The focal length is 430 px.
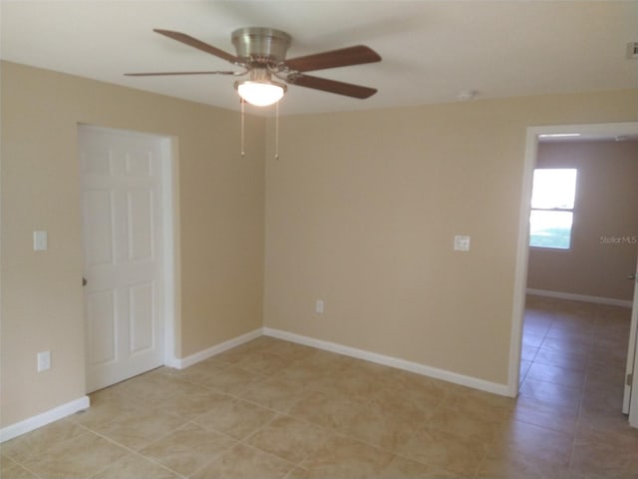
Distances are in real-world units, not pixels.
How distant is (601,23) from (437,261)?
223 centimetres

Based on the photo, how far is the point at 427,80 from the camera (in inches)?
113

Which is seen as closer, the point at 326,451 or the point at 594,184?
the point at 326,451

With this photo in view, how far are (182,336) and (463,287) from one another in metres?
2.52

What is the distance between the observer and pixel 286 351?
441 centimetres

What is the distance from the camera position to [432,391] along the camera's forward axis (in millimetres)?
3582

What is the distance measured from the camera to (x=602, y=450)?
279 cm

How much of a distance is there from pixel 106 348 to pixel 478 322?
3.06 metres

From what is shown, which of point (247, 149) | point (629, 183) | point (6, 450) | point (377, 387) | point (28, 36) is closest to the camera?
point (28, 36)

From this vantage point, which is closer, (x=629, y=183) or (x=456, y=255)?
(x=456, y=255)

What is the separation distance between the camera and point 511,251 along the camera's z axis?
3.42 m

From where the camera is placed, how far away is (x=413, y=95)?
335 cm

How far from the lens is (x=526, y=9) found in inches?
68.1

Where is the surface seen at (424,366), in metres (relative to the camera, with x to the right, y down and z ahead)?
(0.96, 1.16, 3.92)

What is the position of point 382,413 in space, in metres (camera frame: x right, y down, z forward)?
(0.47, 1.30, 3.21)

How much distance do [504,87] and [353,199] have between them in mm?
1654

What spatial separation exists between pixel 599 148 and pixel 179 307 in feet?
20.7

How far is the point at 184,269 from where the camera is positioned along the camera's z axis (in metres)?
3.86

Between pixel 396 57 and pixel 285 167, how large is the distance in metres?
2.34

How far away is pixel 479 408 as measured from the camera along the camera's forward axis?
3.31 meters

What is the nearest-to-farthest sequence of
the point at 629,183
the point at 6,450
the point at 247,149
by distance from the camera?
the point at 6,450, the point at 247,149, the point at 629,183

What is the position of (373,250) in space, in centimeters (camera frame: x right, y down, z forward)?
(52, 11, 410)

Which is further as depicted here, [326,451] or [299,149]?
[299,149]
